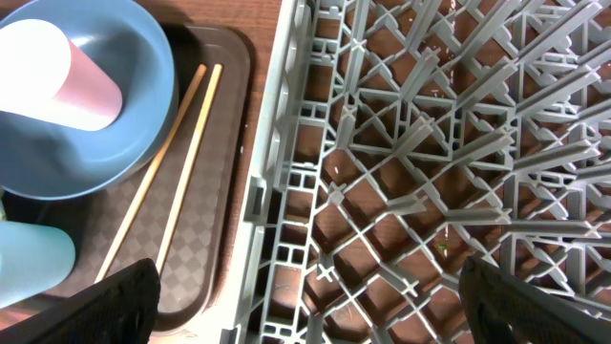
**If the robot shifts sideways to the camera's right, does it go away from or toward the bowl located at x=62, y=161?**
away from

**Which direction, right or left, would you tug the bowl located at x=62, y=161 to get it nearer the middle of the image?**
right

